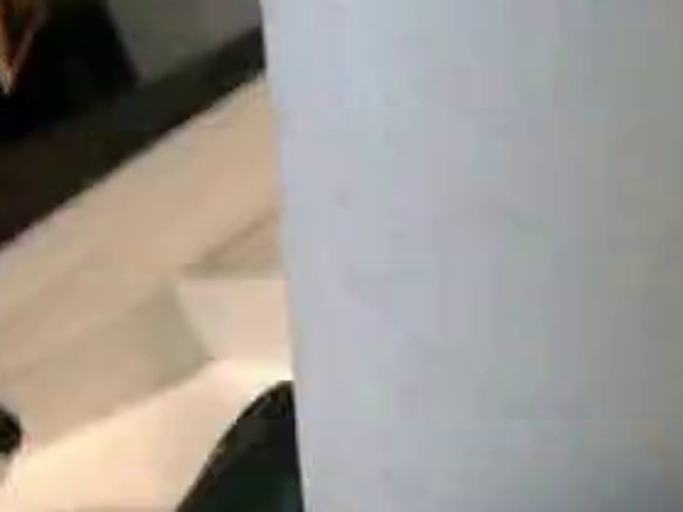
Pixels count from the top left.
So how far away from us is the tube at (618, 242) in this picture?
1.8 inches
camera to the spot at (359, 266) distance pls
2.2 inches
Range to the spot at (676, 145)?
1.8 inches
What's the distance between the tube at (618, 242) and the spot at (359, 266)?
0.6 inches
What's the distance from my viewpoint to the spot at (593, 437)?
2.0 inches
